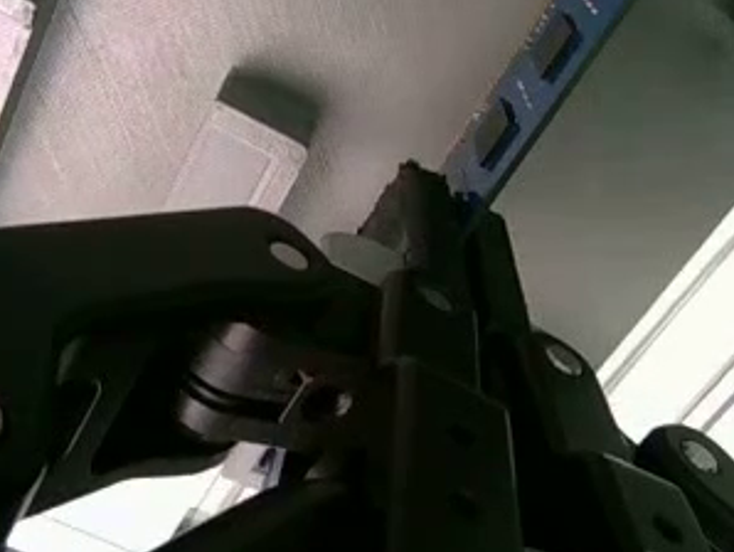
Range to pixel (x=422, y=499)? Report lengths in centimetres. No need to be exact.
8 centimetres from the camera.
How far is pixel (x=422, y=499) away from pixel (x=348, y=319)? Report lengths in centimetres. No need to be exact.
Approximately 4 centimetres.
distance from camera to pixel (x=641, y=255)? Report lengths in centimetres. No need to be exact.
It's about 18 centimetres away.
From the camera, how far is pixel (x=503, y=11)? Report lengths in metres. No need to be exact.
0.16 metres from the camera.
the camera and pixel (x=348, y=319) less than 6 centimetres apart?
No
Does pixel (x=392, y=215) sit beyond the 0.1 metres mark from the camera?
Yes
